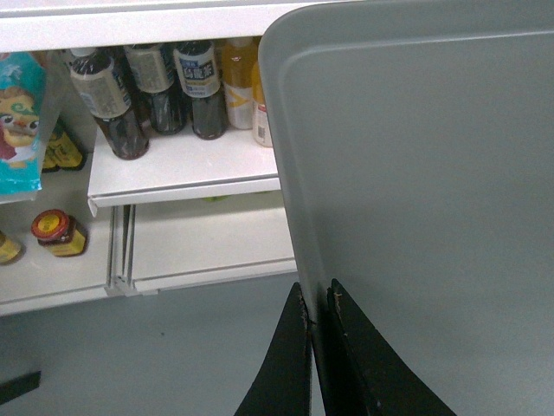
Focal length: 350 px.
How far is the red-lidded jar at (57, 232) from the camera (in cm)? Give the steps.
Actual span ≈ 11.8 cm
Edges: (39, 214), (80, 254)
Apparent span = √((80 - 39)² + (254 - 214)²) = 57 px
Depth = focal length · actual span / apparent span = 350 · 11.8 / 57 = 72.5 cm
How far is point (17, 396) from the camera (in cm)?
80.6
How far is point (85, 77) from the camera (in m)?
0.486
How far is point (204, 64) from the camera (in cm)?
52.6
